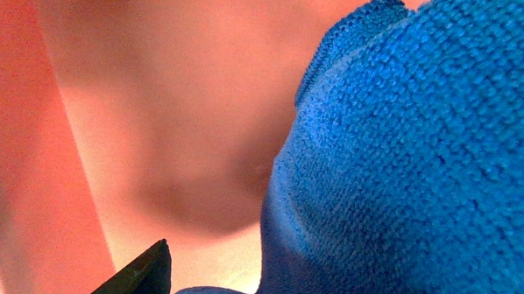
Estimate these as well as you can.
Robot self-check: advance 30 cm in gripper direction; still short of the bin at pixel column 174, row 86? no
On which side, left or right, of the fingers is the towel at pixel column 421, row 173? That's right.
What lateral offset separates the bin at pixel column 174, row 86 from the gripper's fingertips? 3.1 in left or so.
